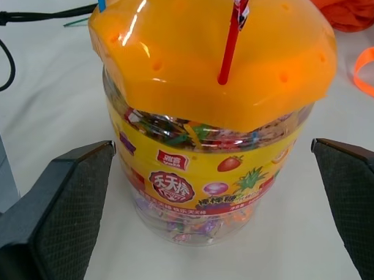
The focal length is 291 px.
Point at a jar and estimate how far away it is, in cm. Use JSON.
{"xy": [214, 167], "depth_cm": 16.8}
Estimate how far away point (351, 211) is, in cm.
7.9
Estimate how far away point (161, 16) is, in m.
0.14
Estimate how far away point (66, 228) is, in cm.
6.6
